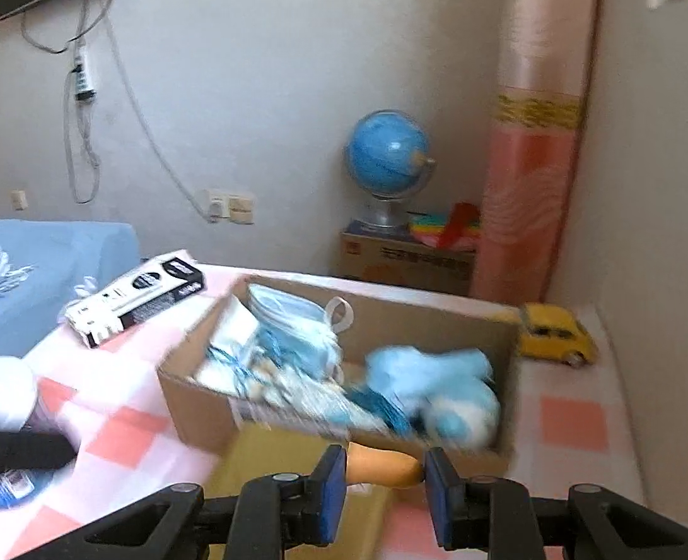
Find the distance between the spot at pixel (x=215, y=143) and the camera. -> I'd estimate 1.363 m.
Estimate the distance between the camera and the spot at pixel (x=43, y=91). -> 1.419 m or so.
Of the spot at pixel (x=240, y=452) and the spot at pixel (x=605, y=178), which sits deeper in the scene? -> The spot at pixel (x=605, y=178) is the more distant one.
